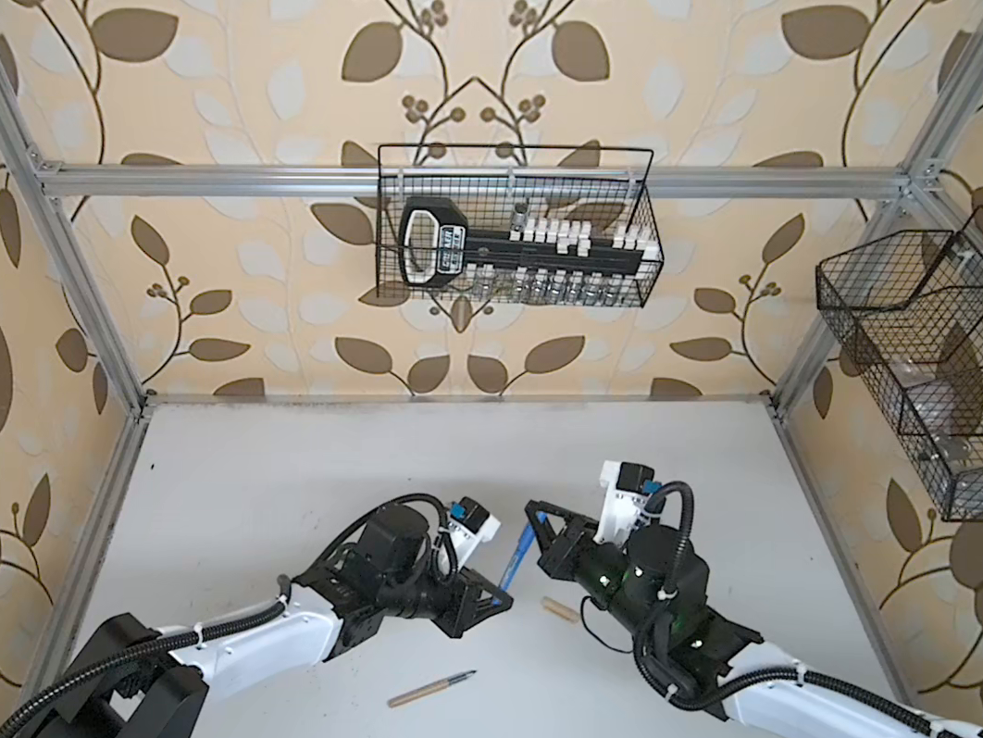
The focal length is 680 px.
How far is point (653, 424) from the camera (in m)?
1.23
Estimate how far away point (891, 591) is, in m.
0.99
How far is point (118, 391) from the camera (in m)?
1.22
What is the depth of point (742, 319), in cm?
112.9
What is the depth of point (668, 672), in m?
0.62
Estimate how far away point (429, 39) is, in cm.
81.8
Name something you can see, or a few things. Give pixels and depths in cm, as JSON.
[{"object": "beige pen cap", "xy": [570, 615], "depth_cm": 95.0}, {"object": "aluminium rear crossbar", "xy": [566, 181], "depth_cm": 91.6}, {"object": "black tool in basket", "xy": [439, 244], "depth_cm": 84.7}, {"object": "rear wire basket", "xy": [510, 224], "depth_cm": 82.2}]
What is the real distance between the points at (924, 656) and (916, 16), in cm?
80.4
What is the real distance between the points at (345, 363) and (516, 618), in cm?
59.0
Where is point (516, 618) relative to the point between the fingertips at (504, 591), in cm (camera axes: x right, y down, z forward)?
1.2, 3.0, -1.0
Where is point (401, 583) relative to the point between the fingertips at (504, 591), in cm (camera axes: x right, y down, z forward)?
-12.2, -3.0, -12.3
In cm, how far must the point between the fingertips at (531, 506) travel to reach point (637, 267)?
33.2
